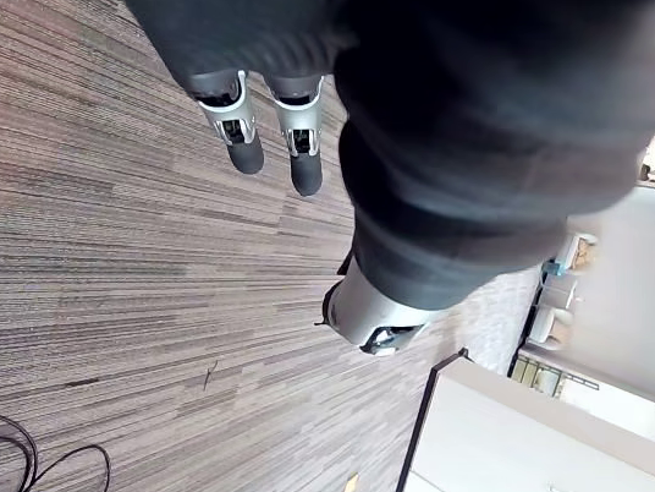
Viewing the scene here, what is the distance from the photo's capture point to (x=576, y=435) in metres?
1.91

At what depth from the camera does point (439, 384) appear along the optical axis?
2.30 meters

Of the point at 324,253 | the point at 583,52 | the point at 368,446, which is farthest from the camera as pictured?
the point at 368,446

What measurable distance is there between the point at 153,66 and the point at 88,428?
0.63m

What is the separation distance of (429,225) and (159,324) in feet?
2.54

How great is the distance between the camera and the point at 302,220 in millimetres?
965

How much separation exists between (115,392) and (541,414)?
7.218 feet

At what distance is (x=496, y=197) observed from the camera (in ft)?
0.21

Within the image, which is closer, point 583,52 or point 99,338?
point 583,52

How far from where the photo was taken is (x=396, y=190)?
0.226ft

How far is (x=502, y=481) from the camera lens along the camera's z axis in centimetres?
209.0

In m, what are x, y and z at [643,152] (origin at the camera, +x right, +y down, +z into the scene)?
(0.060, -0.018, 0.067)

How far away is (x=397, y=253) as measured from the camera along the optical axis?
7.3cm

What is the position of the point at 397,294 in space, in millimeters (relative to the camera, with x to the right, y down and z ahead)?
(18, 12, 91)

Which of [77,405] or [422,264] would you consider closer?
[422,264]

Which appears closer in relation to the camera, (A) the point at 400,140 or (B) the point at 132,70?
(A) the point at 400,140

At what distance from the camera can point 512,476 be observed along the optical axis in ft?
6.76

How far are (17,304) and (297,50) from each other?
2.181ft

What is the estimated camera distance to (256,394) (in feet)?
3.36

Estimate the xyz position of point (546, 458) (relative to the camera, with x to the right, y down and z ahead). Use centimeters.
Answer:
(118.8, 114.5, 196.6)

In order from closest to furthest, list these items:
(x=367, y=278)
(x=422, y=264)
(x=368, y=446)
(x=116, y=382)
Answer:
(x=422, y=264)
(x=367, y=278)
(x=116, y=382)
(x=368, y=446)

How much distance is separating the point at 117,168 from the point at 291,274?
49.2 cm

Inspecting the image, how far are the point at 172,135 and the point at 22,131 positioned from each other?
0.665 feet
